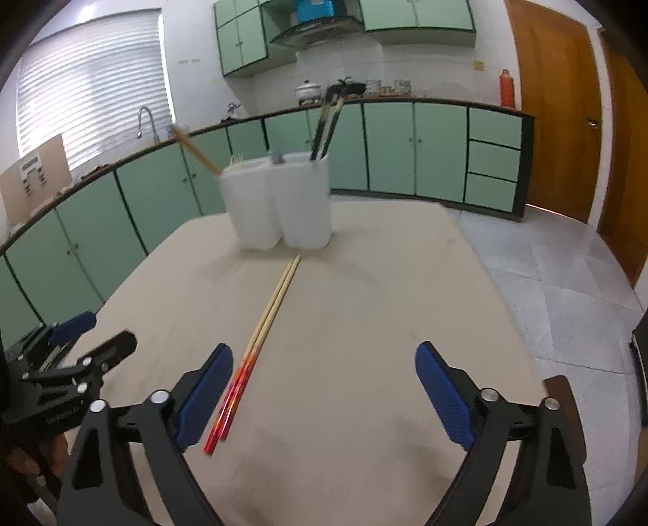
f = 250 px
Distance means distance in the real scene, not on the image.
Prompt: how far between pixel 378,462 and pixel 499,226
Roughly is fine.
Response: approx. 6 ft

Prompt: how far between pixel 293,87 and pixel 169,194
Roughly is fine.
Response: approx. 6 ft

Prompt: how far between pixel 350,478 and pixel 361,244
Roughly is fine.
Response: approx. 1 ft

Prompt: Identify whichever of pixel 499,226 and pixel 378,462 lies farther from the camera.
Response: pixel 499,226

Prompt: Depth of pixel 293,87 from the viewer? Roughly is fine.
Response: approx. 7 ft

Prompt: How much farther off is pixel 169,194 than pixel 361,244? Roughly is fine.
Response: approx. 3 ft

Prompt: Let me know the depth of pixel 156,226. Roughly is fine.
Response: approx. 4 ft

